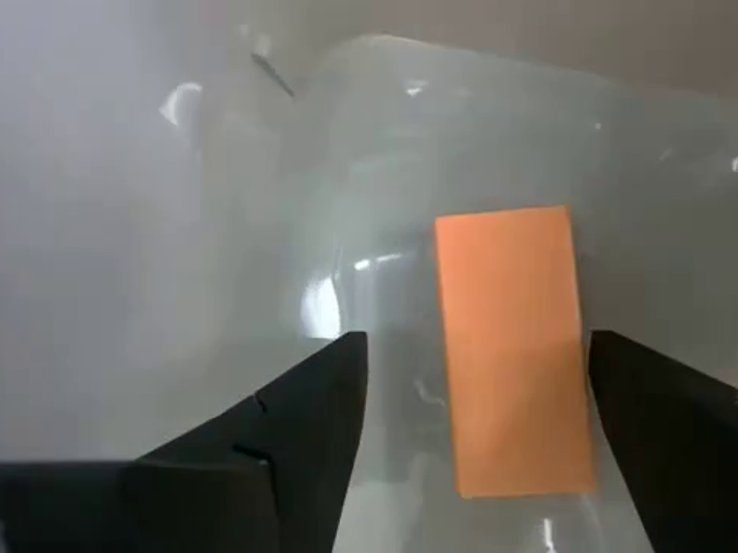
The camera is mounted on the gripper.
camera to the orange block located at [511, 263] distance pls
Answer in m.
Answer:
0.100
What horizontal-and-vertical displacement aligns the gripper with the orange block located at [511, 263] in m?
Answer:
right: 0.003, up: 0.023
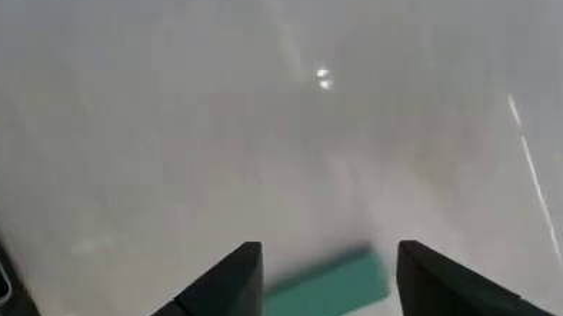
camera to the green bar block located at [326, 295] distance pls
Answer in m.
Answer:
0.244
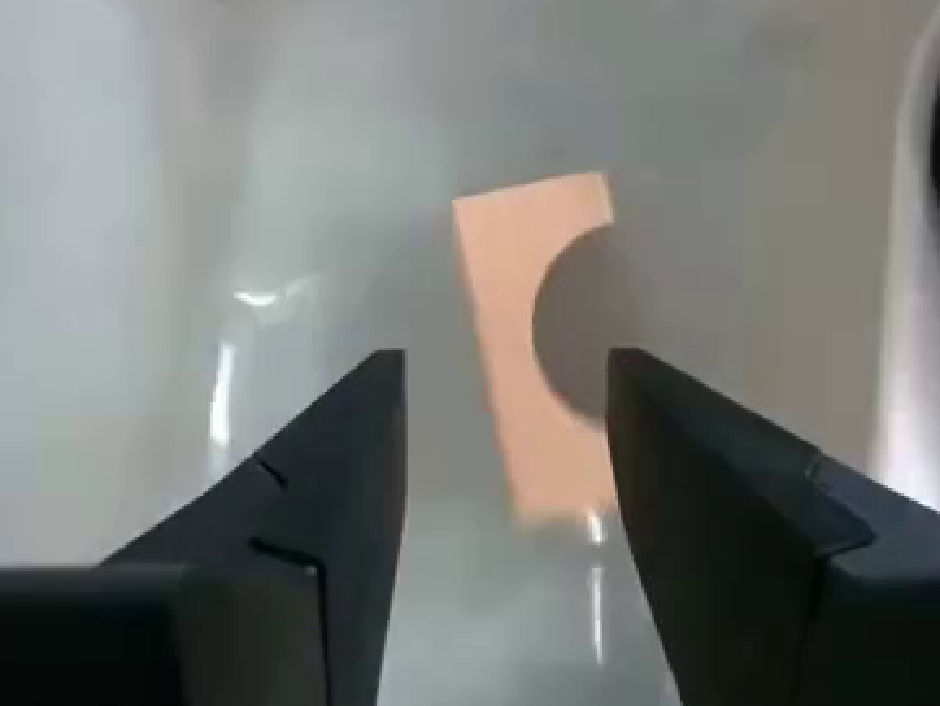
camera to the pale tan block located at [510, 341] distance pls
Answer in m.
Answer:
0.187
